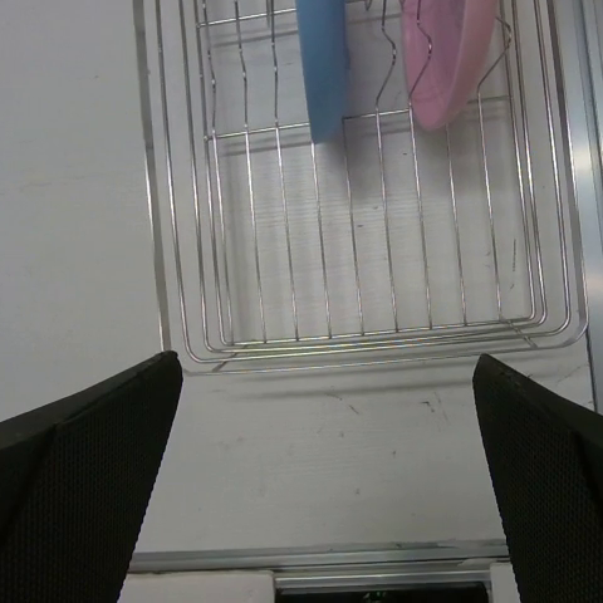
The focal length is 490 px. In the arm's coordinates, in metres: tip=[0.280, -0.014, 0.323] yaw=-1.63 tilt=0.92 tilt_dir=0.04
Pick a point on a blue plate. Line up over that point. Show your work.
Blue plate: at (317, 32)
Going straight down, the gripper lands at: (385, 336)
Gap right in the picture ≈ -0.030 m
Gap up in the picture ≈ 0.183 m
Picture right, in the arm's axes = (cos(yaw), sin(yaw)) = (cos(-1.63), sin(-1.63)) = (-0.059, -0.998)
Picture up, in the arm's axes = (-sin(yaw), cos(yaw)) = (0.998, -0.059)
Move = gap right · picture right + gap up · picture up = -0.030 · (-0.059, -0.998) + 0.183 · (0.998, -0.059) = (0.184, 0.019) m
Goal = tip + move = (0.280, -0.014) + (0.184, 0.019) = (0.464, 0.005) m
Length of the move = √(0.184² + 0.019²) = 0.185 m
Lined up before moving (within 0.02 m)? 0.185 ≥ 0.02, so no
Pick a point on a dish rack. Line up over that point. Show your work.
Dish rack: at (387, 244)
Going straight down, the gripper lands at: (385, 336)
Gap right in the picture ≈ 0.002 m
Gap up in the picture ≈ 0.086 m
Picture right, in the arm's axes = (cos(yaw), sin(yaw)) = (cos(-1.63), sin(-1.63)) = (-0.059, -0.998)
Picture up, in the arm's axes = (-sin(yaw), cos(yaw)) = (0.998, -0.059)
Move = gap right · picture right + gap up · picture up = 0.002 · (-0.059, -0.998) + 0.086 · (0.998, -0.059) = (0.086, -0.007) m
Goal = tip + move = (0.280, -0.014) + (0.086, -0.007) = (0.366, -0.021) m
Length of the move = √(0.086² + (-0.007)²) = 0.086 m
Lined up before moving (within 0.02 m)? 0.086 ≥ 0.02, so no
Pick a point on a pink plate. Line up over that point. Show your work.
Pink plate: at (460, 25)
Going straight down, the gripper lands at: (385, 336)
Gap right in the picture ≈ 0.055 m
Gap up in the picture ≈ 0.202 m
Picture right, in the arm's axes = (cos(yaw), sin(yaw)) = (cos(-1.63), sin(-1.63)) = (-0.059, -0.998)
Picture up, in the arm's axes = (-sin(yaw), cos(yaw)) = (0.998, -0.059)
Move = gap right · picture right + gap up · picture up = 0.055 · (-0.059, -0.998) + 0.202 · (0.998, -0.059) = (0.198, -0.067) m
Goal = tip + move = (0.280, -0.014) + (0.198, -0.067) = (0.478, -0.081) m
Length of the move = √(0.198² + (-0.067)²) = 0.209 m
Lined up before moving (within 0.02 m)? 0.209 ≥ 0.02, so no
